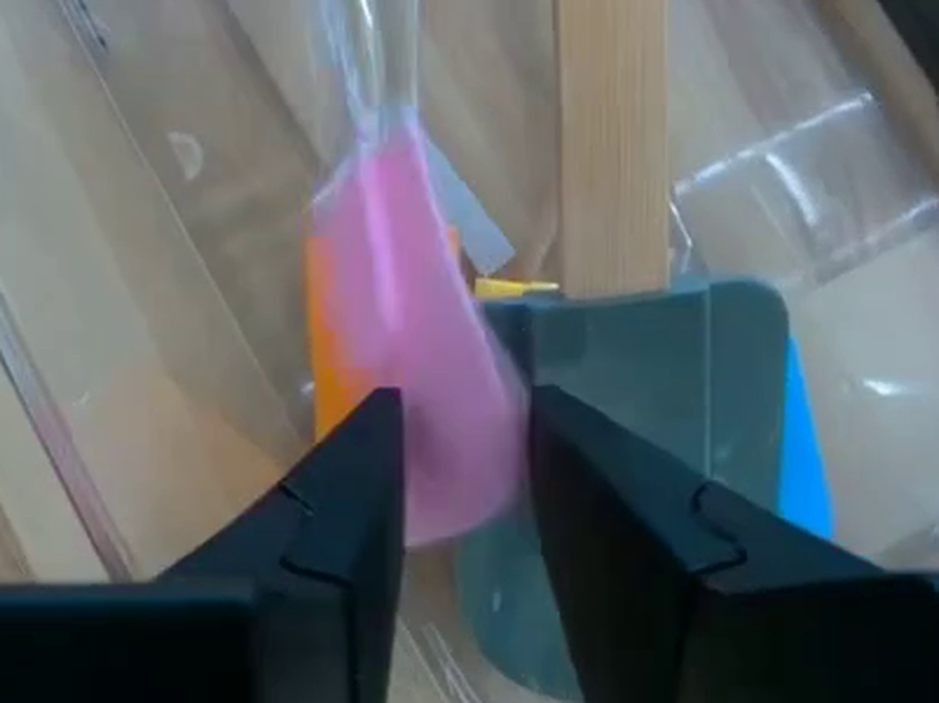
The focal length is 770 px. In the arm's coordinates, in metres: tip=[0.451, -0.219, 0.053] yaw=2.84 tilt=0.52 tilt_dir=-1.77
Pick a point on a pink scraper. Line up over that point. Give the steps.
Pink scraper: at (422, 387)
Going straight down, the gripper lands at: (480, 428)
Gap right in the picture ≈ -0.009 m
Gap up in the picture ≈ 0.006 m
Picture right, in the arm's axes = (cos(yaw), sin(yaw)) = (cos(2.84), sin(2.84)) = (-0.955, 0.297)
Picture up, in the arm's axes = (-sin(yaw), cos(yaw)) = (-0.297, -0.955)
Move = gap right × picture right + gap up × picture up = -0.009 × (-0.955, 0.297) + 0.006 × (-0.297, -0.955) = (0.007, -0.008) m
New position = tip + move = (0.451, -0.219) + (0.007, -0.008) = (0.458, -0.227) m
Distance to move = √(0.007² + (-0.008)²) = 0.011 m
Already lined up (within 0.02 m)? 0.011 < 0.02, so yes
